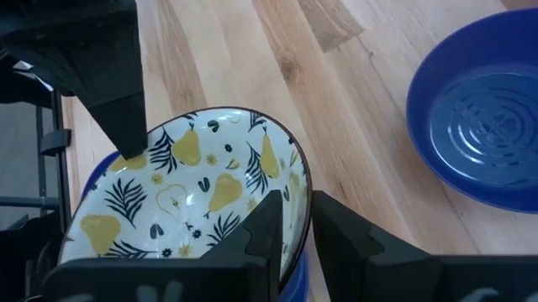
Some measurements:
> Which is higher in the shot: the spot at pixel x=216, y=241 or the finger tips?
the finger tips
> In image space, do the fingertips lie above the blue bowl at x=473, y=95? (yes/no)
no
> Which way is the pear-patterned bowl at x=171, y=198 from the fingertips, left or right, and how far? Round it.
left by 7cm
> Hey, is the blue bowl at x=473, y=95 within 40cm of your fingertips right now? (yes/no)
yes
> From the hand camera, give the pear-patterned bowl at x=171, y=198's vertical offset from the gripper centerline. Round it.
down by 3cm
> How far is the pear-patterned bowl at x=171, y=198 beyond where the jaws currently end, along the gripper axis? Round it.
about 5cm
